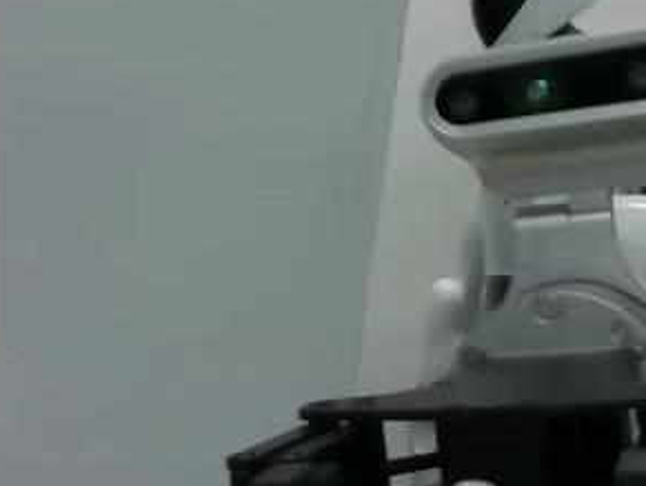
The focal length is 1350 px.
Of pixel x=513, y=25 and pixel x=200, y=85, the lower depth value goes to pixel x=200, y=85.
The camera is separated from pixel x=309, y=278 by 81.0 centimeters.
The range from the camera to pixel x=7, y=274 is 77.1 centimeters.
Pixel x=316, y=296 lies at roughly 81.2 centimeters from the camera.
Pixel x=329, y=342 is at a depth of 81.9 centimeters.
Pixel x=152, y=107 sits 77.5 centimeters from the camera.
